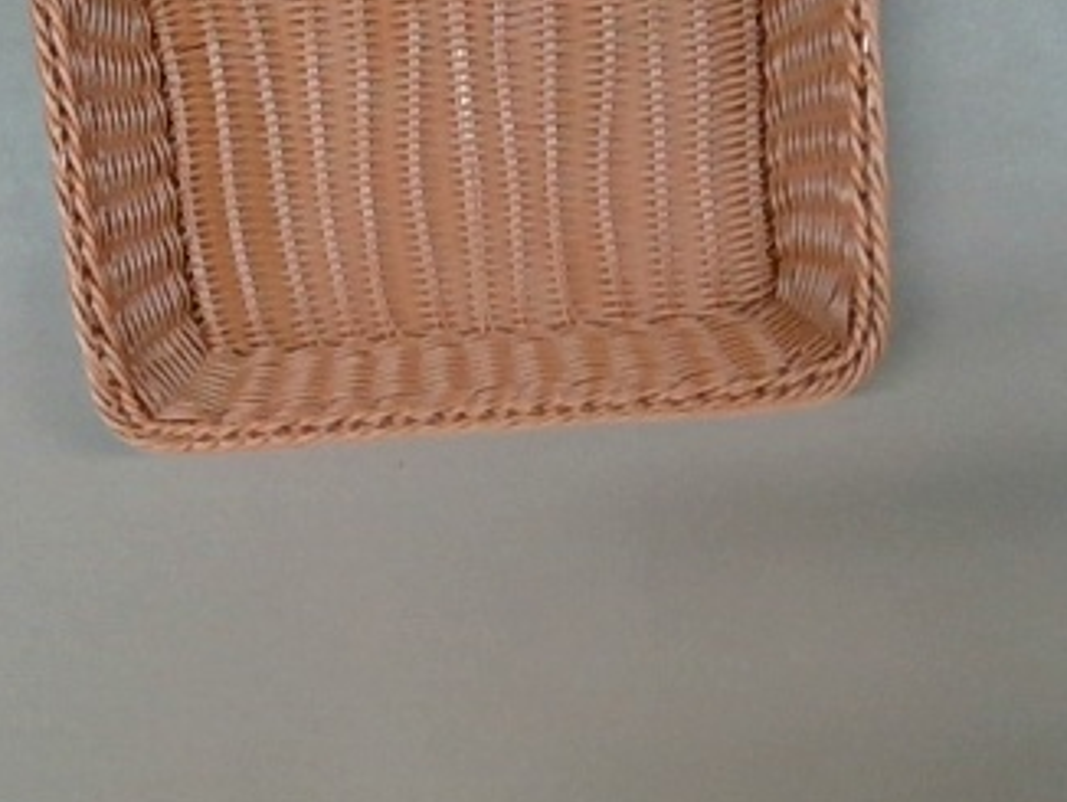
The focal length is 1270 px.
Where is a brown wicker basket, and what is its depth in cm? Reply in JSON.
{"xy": [479, 122], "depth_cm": 58.0}
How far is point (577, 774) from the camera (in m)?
0.639
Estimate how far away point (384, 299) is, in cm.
59.4
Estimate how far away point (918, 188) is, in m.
0.587
